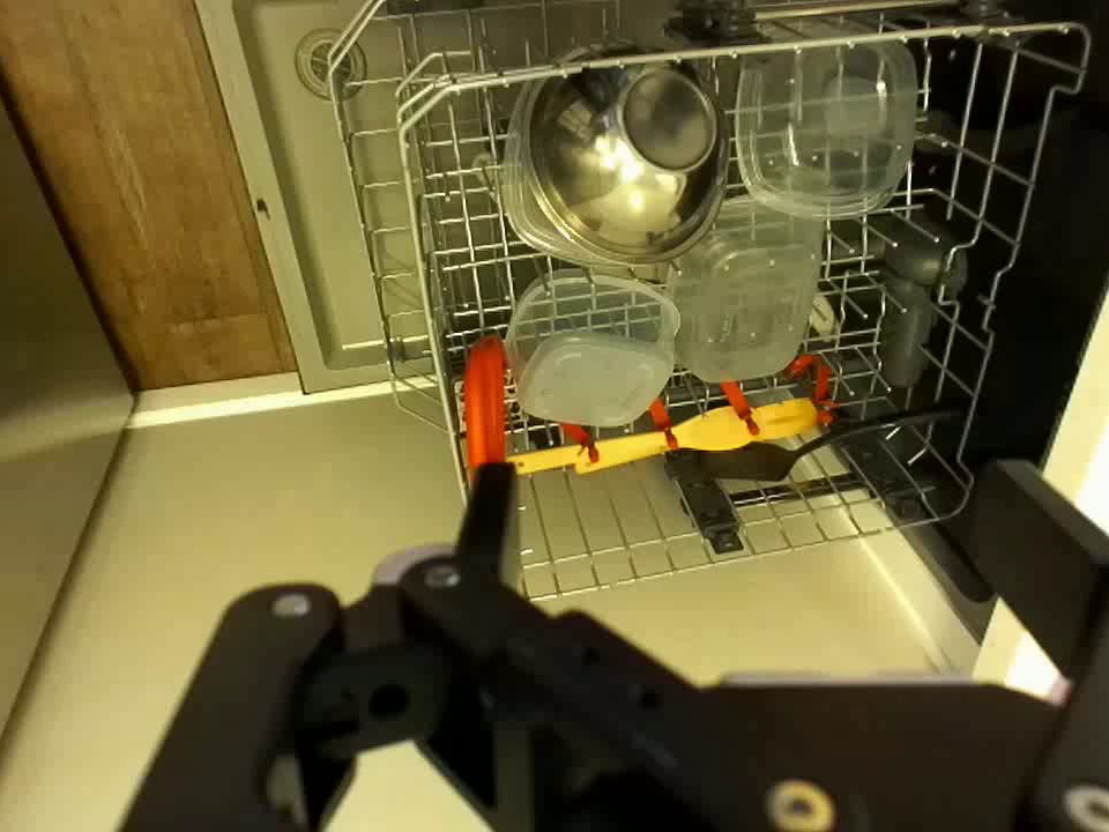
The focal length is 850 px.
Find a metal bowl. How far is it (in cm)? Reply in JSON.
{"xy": [629, 142], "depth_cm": 67.9}
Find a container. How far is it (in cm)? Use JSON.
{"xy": [593, 327], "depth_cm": 78.3}
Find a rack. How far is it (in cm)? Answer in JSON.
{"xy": [608, 529], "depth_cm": 95.1}
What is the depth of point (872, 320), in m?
0.974
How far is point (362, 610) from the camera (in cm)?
11.6
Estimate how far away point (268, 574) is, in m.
1.072
